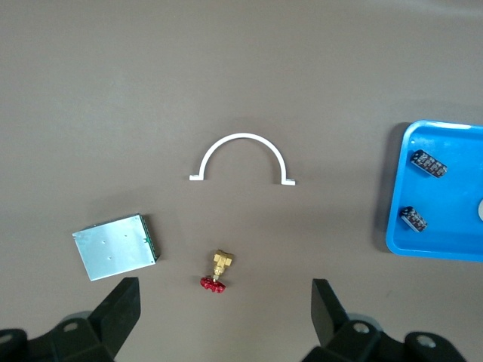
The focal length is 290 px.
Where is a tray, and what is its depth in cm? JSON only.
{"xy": [447, 200], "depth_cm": 58.9}
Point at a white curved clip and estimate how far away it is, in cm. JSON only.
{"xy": [195, 177], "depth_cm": 54.2}
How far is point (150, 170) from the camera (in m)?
0.562
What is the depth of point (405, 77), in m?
0.554
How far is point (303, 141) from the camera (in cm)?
56.5
